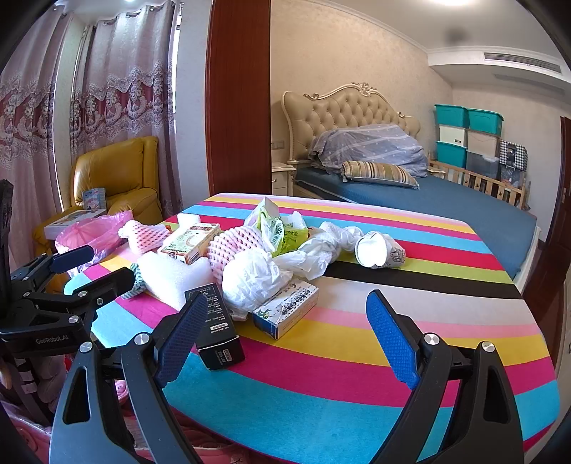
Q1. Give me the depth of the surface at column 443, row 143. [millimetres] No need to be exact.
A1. ~2602 mm

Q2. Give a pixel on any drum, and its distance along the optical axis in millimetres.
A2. not in view

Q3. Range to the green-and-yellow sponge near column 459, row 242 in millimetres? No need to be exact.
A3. not in view

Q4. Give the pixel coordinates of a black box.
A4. column 214, row 324

